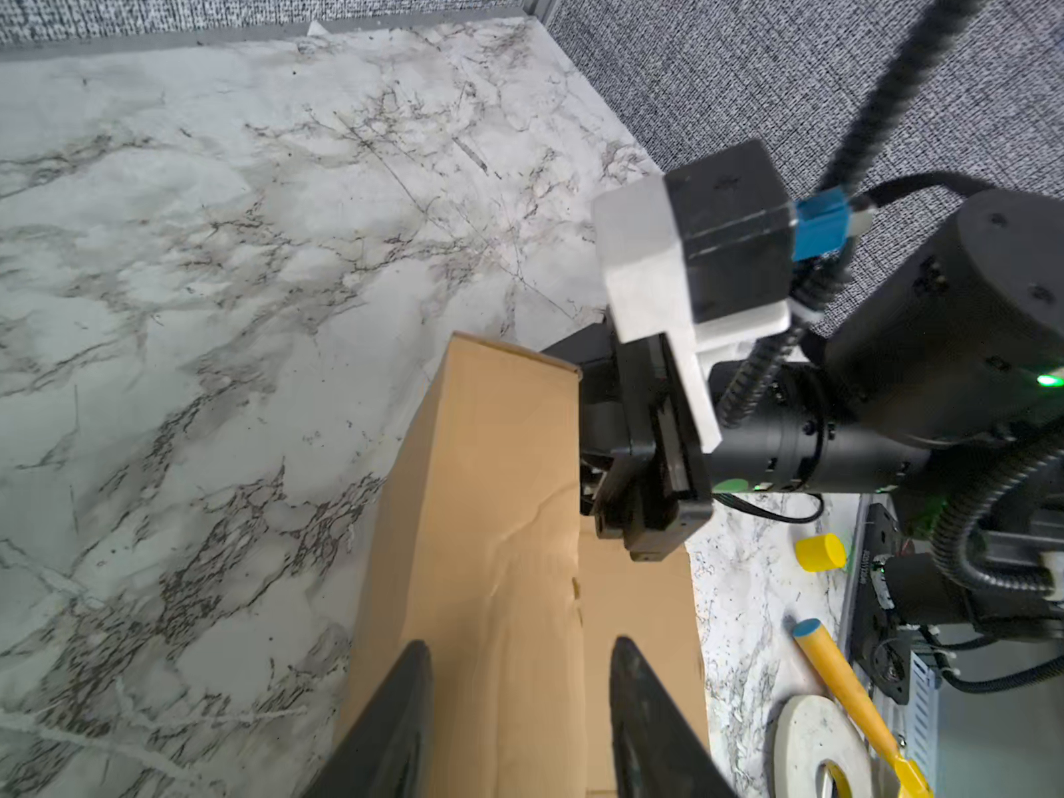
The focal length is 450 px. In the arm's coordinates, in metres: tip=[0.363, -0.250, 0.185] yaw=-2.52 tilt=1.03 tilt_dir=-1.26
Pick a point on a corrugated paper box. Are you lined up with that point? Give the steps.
Corrugated paper box: at (519, 596)
Spot straight below the gripper: (473, 668)
Error right in the image ≈ 0.013 m
Error up in the image ≈ 0.016 m
Image right, in the arm's axes = (cos(yaw), sin(yaw)) = (cos(-2.52), sin(-2.52)) = (-0.813, -0.582)
Image up, in the arm's axes = (-sin(yaw), cos(yaw)) = (0.582, -0.813)
Move = error right × image right + error up × image up = 0.013 × (-0.813, -0.582) + 0.016 × (0.582, -0.813) = (-0.001, -0.021) m
Target = tip + move = (0.363, -0.250) + (-0.001, -0.021) = (0.362, -0.271) m
Distance to move = √((-0.001)² + (-0.021)²) = 0.021 m
Lined up (within 0.02 m)? 0.021 ≥ 0.02, so no
